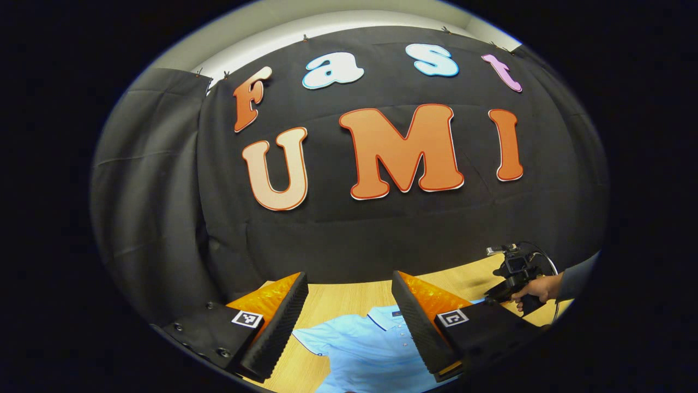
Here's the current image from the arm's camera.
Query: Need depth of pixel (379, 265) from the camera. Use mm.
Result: ~596 mm
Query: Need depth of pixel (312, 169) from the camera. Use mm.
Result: ~556 mm
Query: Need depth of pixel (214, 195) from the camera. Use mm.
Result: ~636 mm
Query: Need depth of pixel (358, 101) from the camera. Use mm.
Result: ~500 mm
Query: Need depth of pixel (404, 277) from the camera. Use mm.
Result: ~131 mm
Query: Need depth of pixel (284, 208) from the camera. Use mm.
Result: ~601 mm
